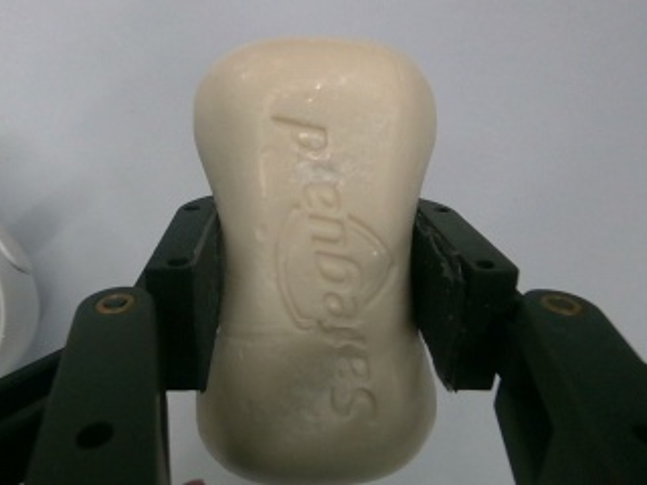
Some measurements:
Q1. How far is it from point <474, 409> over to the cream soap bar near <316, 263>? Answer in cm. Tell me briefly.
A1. About 16.4 centimeters.

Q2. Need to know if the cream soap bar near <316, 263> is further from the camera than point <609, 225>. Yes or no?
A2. no

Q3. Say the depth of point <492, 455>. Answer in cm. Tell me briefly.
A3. Roughly 20.3 centimeters.

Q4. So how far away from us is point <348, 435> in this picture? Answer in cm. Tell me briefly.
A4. About 7.5 centimeters.

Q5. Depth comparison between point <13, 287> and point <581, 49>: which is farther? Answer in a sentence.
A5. The farther one is point <581, 49>.

